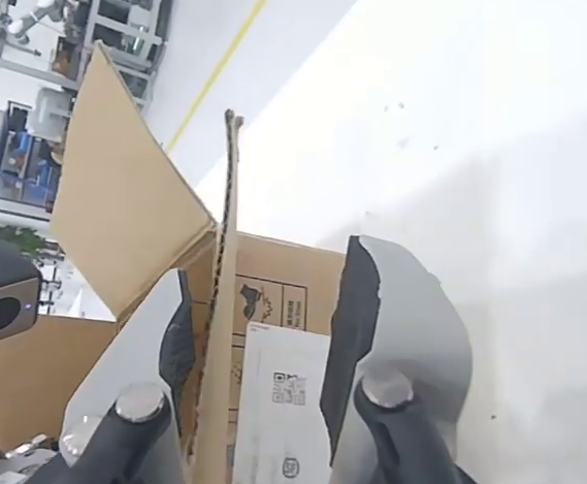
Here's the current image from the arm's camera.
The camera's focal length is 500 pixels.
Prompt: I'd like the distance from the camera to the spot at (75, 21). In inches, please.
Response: 189.1

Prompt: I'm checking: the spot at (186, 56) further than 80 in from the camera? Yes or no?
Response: yes

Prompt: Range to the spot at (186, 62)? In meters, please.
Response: 4.084

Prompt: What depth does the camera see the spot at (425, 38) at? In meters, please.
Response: 0.393

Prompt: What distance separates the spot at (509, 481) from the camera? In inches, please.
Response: 9.9

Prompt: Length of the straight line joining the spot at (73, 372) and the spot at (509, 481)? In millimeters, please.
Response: 335

